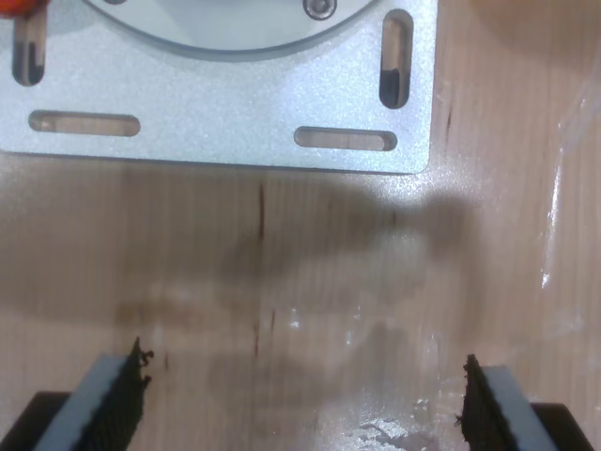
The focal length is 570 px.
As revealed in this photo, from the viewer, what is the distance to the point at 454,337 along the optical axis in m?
0.20

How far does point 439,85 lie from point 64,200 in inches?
5.07

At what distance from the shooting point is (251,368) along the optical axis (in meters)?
0.20

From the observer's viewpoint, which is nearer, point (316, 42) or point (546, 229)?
point (316, 42)

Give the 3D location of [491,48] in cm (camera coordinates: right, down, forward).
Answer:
(6.0, -5.7, 18.9)

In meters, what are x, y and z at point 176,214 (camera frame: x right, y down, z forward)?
(-0.043, -0.003, 0.189)

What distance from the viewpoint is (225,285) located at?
192mm

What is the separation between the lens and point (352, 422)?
199mm

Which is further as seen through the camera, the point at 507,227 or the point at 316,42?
the point at 507,227

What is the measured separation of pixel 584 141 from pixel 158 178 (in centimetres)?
14.2

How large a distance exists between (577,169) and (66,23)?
0.561ft

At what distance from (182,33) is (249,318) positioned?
9.3cm

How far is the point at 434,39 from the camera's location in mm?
187

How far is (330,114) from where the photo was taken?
18.4cm

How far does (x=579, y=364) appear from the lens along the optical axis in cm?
20.0

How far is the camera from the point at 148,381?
0.631 feet

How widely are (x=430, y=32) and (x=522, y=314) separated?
3.99 inches

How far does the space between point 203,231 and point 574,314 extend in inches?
5.22

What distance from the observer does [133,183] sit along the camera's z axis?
18.7cm

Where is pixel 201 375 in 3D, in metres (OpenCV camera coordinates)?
(-0.036, 0.051, 0.194)
